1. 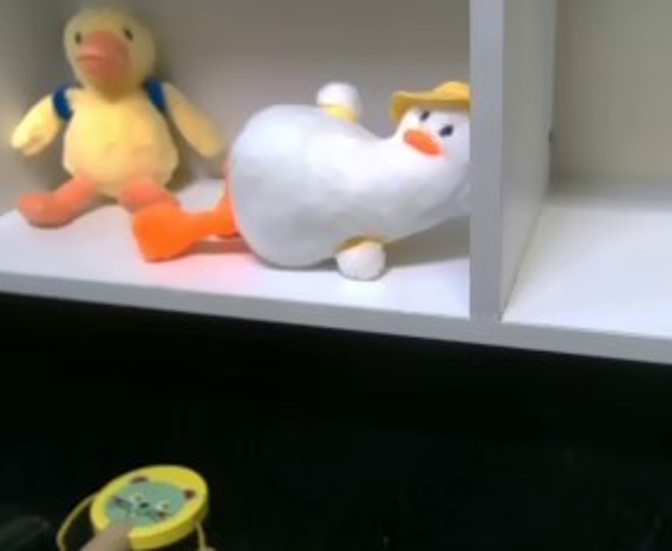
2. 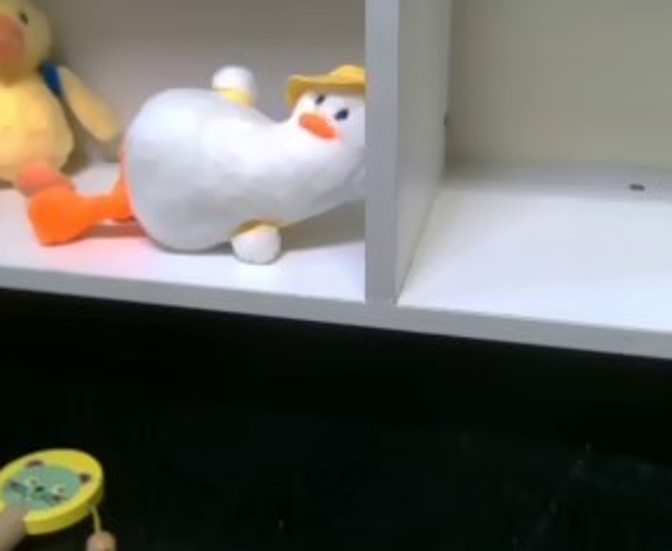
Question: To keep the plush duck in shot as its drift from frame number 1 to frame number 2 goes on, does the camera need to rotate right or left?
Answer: Left.

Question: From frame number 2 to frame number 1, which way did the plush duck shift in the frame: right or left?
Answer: Right.

